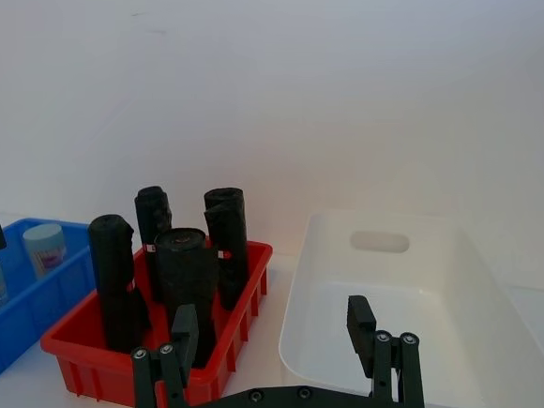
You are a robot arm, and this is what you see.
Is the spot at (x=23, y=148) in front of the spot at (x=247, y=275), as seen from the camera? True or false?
False
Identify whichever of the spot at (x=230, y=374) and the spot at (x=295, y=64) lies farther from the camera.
The spot at (x=295, y=64)
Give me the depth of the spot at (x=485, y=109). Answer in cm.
46.5cm
